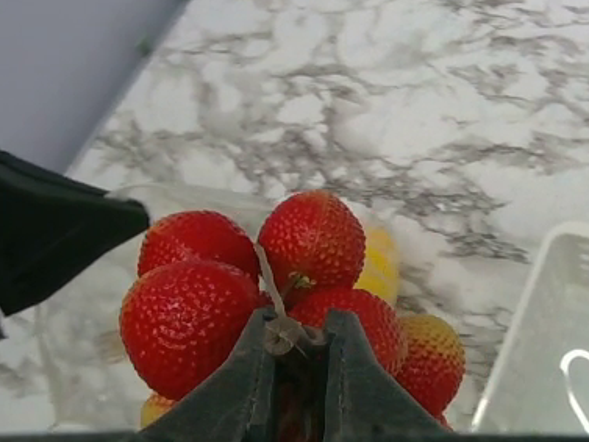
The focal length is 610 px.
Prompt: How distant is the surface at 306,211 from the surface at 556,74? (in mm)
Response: 444 mm

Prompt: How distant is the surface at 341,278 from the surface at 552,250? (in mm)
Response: 260 mm

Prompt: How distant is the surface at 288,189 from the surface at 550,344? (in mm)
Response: 291 mm

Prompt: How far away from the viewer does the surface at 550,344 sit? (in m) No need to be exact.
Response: 0.43 m

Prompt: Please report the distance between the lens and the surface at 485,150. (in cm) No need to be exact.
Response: 54 cm

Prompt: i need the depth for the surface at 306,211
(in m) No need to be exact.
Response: 0.19 m

